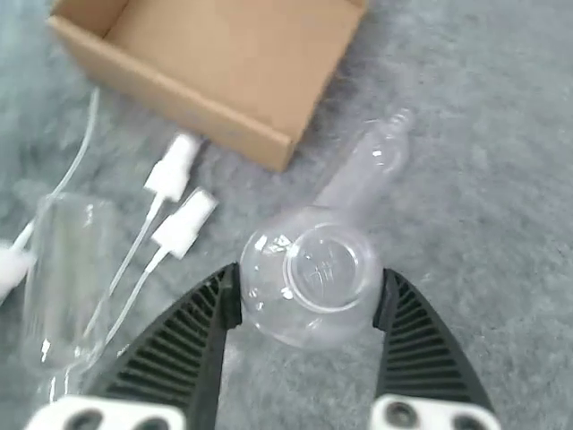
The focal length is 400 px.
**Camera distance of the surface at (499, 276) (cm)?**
28.5 centimetres.

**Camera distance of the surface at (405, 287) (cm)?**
12.2 centimetres.

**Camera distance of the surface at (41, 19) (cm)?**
28.6 centimetres.

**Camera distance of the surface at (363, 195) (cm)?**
27.6 centimetres.

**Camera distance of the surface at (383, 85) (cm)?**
30.2 centimetres.

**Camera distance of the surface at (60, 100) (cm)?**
27.6 centimetres.

